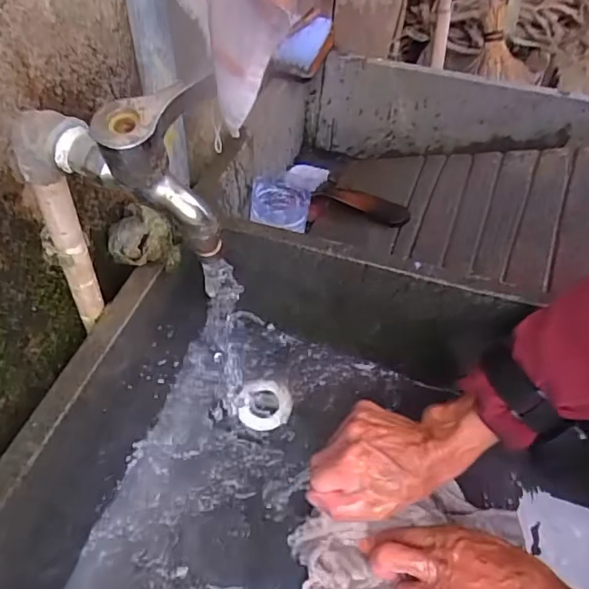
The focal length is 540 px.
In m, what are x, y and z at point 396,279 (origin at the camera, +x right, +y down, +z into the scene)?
(0.091, -0.013, 0.481)

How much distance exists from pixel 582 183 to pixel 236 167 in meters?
0.394

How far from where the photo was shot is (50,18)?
322 mm

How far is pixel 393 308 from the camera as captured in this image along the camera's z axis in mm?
511

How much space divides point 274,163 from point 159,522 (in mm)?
481

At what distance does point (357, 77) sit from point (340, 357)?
0.407 meters

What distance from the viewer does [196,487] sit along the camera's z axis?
0.497 meters

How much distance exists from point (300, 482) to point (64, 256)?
28.4 centimetres

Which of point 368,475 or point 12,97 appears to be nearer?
point 12,97

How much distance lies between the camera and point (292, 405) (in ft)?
1.859

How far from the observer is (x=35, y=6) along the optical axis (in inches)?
12.11

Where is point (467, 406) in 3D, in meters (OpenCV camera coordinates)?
(0.138, 0.089, 0.428)

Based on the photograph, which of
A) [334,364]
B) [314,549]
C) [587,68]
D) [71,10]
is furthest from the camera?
[587,68]

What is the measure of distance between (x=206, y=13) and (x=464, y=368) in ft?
1.386

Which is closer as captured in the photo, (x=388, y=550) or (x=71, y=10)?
(x=71, y=10)

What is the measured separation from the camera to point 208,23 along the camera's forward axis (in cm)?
43.3

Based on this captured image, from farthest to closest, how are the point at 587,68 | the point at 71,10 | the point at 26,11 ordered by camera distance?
the point at 587,68 → the point at 71,10 → the point at 26,11

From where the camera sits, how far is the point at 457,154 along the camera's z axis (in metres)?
0.758

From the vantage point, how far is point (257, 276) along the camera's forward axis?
546 millimetres

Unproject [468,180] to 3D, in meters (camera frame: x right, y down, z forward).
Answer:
(0.224, -0.146, 0.692)

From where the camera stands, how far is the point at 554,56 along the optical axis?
2.045m

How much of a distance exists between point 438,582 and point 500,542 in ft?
0.185
